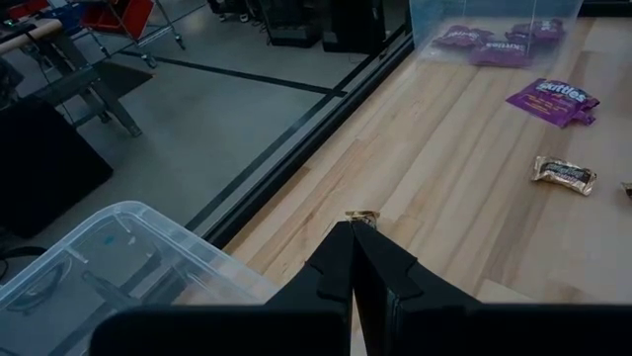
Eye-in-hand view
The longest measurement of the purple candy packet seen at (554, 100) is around 8.9 cm.
